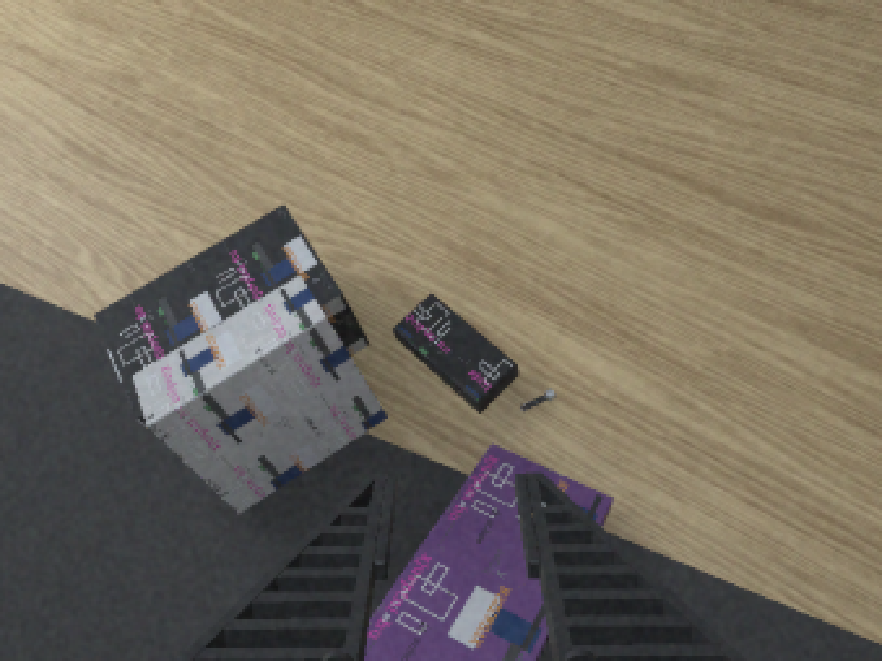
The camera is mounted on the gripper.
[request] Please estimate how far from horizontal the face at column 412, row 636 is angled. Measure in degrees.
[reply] 26
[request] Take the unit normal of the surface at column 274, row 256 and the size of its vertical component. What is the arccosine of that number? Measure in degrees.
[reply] 0
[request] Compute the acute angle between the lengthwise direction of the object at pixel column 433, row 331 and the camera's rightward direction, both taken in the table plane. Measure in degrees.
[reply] 46
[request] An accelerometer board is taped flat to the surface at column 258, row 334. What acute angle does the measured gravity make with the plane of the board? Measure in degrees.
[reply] 76
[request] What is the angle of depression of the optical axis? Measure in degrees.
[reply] 61
